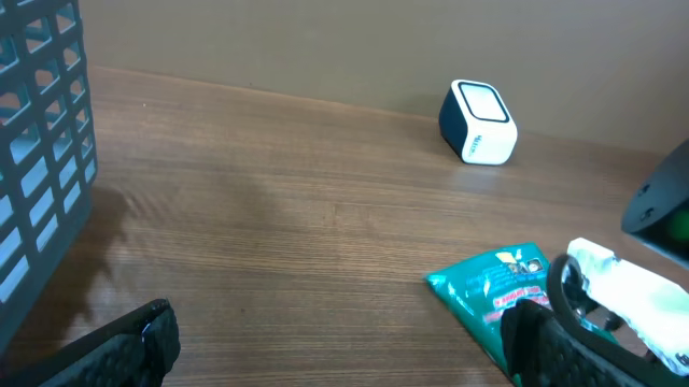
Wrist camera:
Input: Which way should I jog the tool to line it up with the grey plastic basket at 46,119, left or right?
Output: left
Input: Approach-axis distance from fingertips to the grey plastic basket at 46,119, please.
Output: 15.3 cm
